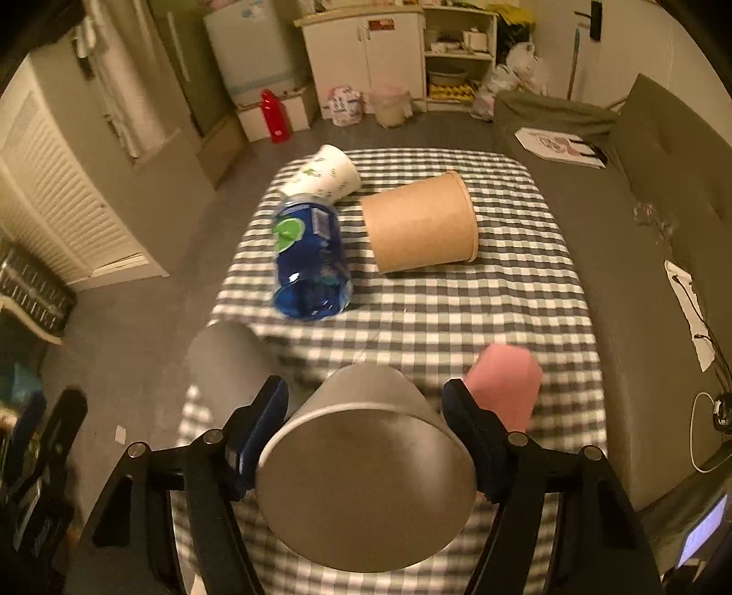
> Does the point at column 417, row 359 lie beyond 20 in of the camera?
no
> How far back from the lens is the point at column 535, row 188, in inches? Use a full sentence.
In this image, the depth of the point at column 535, row 188 is roughly 12.6 in.
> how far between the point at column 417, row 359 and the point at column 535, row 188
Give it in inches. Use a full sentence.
The estimated distance from the point at column 535, row 188 to the point at column 417, row 359 is 11.8 in.
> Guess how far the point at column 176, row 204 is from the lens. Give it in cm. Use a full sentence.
The camera is separated from the point at column 176, row 204 by 105.5 cm.
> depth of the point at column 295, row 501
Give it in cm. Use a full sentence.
Looking through the camera, the point at column 295, row 501 is about 7.5 cm away.
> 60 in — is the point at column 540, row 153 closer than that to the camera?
yes
